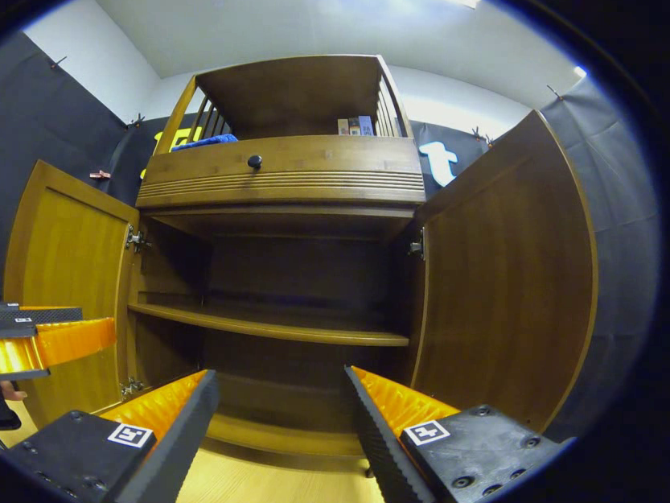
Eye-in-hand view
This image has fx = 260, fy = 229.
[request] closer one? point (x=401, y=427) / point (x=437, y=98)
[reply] point (x=401, y=427)
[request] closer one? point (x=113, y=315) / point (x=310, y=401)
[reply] point (x=113, y=315)
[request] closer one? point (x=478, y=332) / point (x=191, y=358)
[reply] point (x=478, y=332)
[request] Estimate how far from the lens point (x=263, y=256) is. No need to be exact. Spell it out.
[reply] twenty-nine inches
